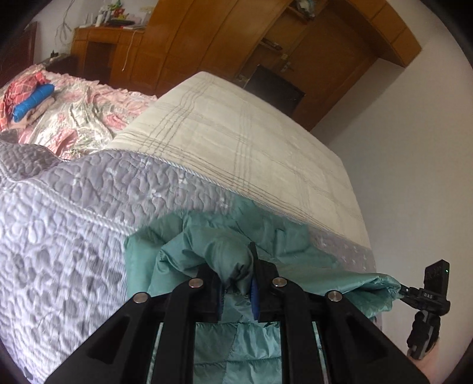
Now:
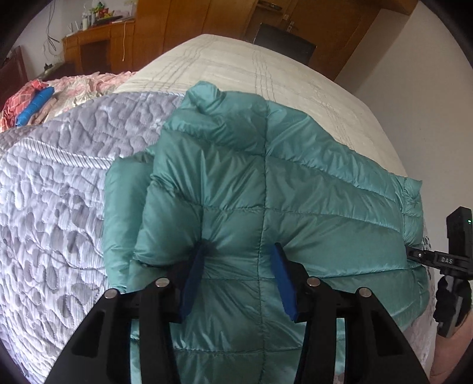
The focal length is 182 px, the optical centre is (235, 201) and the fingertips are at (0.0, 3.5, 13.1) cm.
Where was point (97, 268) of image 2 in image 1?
[111, 304]
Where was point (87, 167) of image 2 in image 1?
[97, 224]
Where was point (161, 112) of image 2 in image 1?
[156, 183]
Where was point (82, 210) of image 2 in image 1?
[97, 262]
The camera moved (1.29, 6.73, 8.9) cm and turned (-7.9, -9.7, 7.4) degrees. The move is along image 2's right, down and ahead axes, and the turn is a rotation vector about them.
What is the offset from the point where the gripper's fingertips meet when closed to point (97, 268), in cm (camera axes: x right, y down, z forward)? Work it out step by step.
In image 1: (111, 304)
Lens distortion: significant, but it mostly cancels in the depth
Corrected for the turn = (111, 304) rotated by (7.9, 9.7, -7.4) degrees = (168, 277)
Disparity in x = 168 − 97 = 71 px
Pixels from centre = 168 − 235 = -67 px
Depth = (focal length × move right − pixels from centre × move ahead) ÷ disparity = (182 × 1.29 − (-67) × 8.9) ÷ 71 = (234.78 − (-596.3)) ÷ 71 = 831.08 ÷ 71 = 11.7 cm
Right of the camera ≈ -12.1 cm
Down from the camera ≈ 5.9 cm
Offset = (right, down, depth) − fingertips = (-12.1, 5.9, 11.7) − (0.0, 3.5, 13.1) = (-12.1, 2.4, -1.4) cm
Between the fingers? no
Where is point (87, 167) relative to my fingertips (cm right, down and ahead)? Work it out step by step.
In image 1: (97, 224)
Lens distortion: too large to triangulate
Depth ≈ 15.8 cm
Right of the camera ≈ -17.4 cm
Down from the camera ≈ -3.9 cm
Offset = (right, down, depth) − fingertips = (-17.4, -3.9, 15.8) − (0.0, 3.5, 13.1) = (-17.4, -7.4, 2.7) cm
Between the fingers? no
